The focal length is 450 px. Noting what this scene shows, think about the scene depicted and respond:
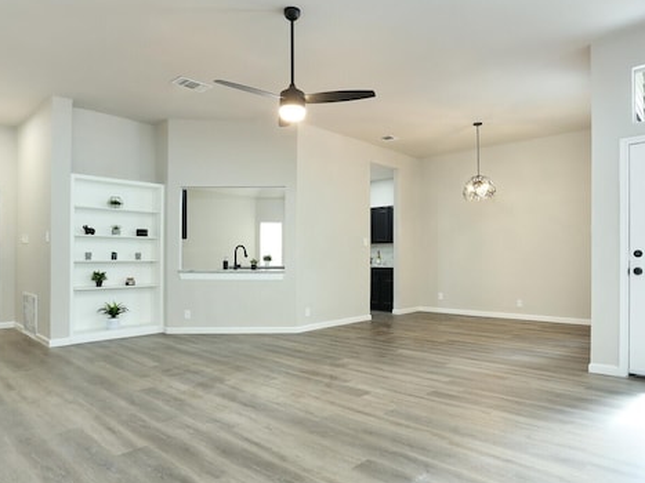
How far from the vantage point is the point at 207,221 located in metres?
6.40

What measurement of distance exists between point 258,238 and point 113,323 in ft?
7.11

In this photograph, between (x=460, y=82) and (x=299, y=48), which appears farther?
(x=460, y=82)

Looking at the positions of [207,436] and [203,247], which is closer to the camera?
[207,436]

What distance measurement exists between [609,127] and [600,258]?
3.77 feet

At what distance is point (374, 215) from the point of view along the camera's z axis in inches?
355

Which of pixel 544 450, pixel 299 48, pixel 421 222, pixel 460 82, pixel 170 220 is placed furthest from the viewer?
pixel 421 222

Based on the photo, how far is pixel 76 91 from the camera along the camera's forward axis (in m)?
5.37

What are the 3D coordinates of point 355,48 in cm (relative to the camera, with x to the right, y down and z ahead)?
(31, -175, 419)

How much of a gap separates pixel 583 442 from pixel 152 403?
2832 mm

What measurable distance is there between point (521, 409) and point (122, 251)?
17.5ft

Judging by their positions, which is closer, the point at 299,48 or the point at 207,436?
the point at 207,436

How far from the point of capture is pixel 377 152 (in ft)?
25.6

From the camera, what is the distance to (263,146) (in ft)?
20.8

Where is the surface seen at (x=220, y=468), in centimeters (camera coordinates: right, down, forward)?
(-52, 115, 229)

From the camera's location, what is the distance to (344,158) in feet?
23.3

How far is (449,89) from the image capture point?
5.17m

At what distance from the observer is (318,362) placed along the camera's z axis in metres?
4.52

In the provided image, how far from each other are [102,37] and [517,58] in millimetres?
3781

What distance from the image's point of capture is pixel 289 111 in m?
3.68

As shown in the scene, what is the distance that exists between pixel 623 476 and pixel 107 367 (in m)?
4.18

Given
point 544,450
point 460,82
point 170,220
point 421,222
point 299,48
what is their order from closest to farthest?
point 544,450, point 299,48, point 460,82, point 170,220, point 421,222

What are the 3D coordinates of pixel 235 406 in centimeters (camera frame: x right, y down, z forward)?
(-62, 118, 322)
